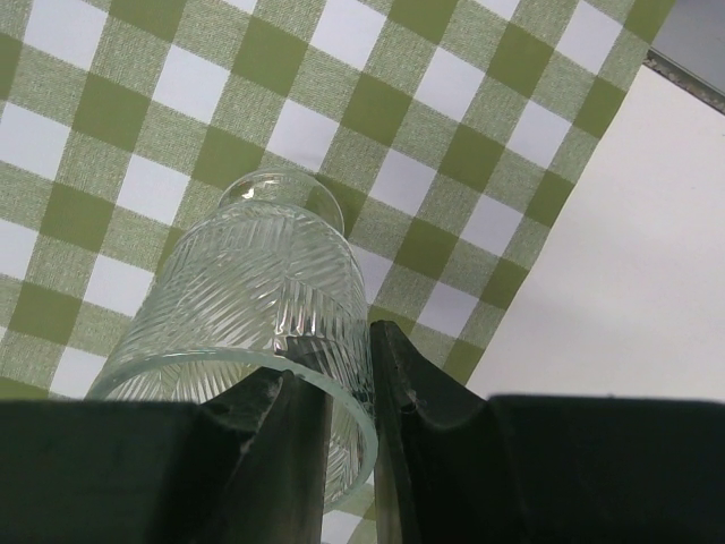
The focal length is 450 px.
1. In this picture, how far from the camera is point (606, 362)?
Depth: 25.1 centimetres.
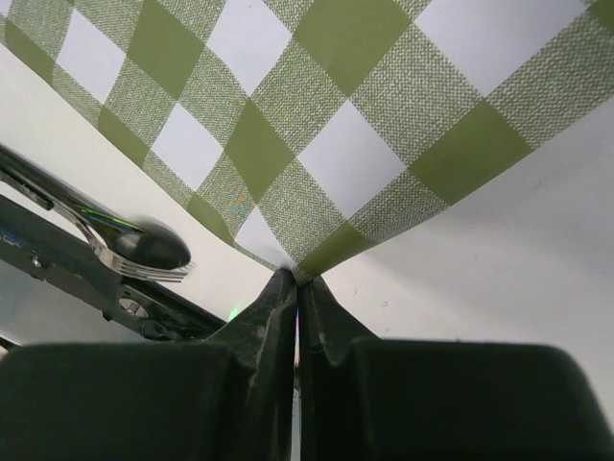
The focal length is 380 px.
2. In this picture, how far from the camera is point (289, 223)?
Depth: 14.5 centimetres.
